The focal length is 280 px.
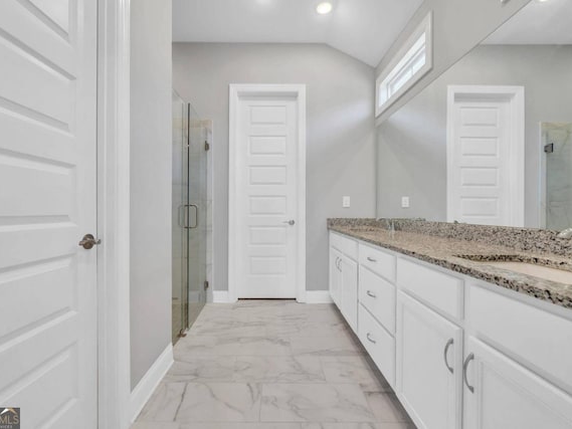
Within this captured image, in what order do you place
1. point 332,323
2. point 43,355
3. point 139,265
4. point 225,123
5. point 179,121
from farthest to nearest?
point 225,123
point 332,323
point 179,121
point 139,265
point 43,355

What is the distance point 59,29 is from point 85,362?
4.18 ft

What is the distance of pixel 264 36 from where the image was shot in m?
3.04

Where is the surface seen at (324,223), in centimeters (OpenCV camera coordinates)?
(43, 10, 320)

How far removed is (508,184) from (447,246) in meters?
0.41

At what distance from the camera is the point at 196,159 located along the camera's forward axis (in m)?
2.60

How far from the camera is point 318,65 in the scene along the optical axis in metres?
3.19

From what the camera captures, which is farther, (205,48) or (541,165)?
(205,48)

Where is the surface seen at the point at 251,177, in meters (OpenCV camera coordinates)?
(-0.39, -0.42, 3.21)

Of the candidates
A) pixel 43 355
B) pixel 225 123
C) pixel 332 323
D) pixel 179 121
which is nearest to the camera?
pixel 43 355

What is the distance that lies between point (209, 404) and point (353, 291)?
1228 mm

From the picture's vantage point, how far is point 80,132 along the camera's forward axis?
1096 mm

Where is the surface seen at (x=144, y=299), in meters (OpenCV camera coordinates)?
(-0.76, 0.46, 1.49)

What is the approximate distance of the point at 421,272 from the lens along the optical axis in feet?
4.00

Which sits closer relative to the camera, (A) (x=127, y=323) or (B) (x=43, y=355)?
(B) (x=43, y=355)

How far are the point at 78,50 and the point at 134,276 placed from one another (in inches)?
39.3

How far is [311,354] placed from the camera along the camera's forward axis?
202cm

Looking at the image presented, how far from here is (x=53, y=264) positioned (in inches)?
38.7

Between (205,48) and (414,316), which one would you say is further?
(205,48)

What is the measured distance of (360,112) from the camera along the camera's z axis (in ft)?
10.6

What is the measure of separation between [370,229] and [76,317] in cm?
247

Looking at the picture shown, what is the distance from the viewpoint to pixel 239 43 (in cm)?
313

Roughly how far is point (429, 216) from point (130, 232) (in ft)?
6.62
